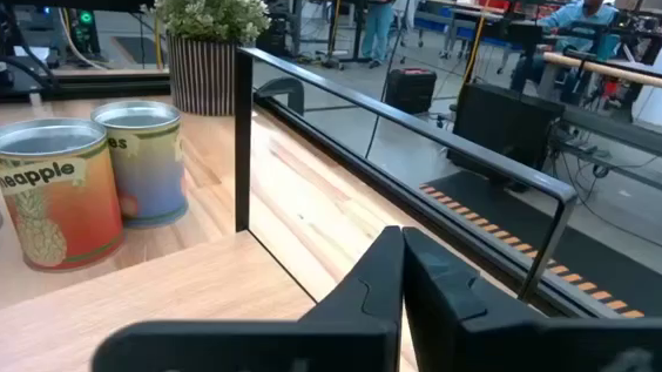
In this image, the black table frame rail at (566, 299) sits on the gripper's right.
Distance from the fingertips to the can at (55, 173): 0.254 m.
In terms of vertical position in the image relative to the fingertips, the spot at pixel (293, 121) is further up.
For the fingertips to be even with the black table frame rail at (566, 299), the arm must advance 0.184 m.
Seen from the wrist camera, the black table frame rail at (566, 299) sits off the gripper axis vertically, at 0.170 m down.
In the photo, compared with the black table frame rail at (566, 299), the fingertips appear higher.
